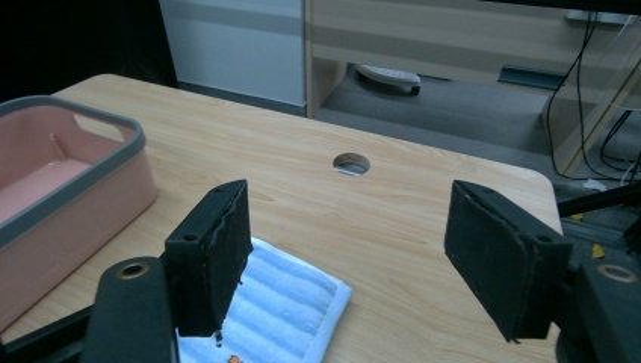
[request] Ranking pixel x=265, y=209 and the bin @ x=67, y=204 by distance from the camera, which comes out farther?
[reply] pixel x=265, y=209
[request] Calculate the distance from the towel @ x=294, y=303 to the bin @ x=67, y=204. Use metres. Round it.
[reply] 0.2 meters
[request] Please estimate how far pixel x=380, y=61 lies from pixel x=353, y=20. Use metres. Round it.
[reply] 0.2 meters
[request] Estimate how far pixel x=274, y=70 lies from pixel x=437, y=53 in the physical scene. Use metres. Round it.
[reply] 0.7 meters
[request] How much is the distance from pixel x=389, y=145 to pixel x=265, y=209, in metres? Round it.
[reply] 0.2 meters
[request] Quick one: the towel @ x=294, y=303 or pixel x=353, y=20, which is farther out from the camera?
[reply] pixel x=353, y=20
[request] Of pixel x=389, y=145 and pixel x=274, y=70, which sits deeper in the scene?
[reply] pixel x=274, y=70
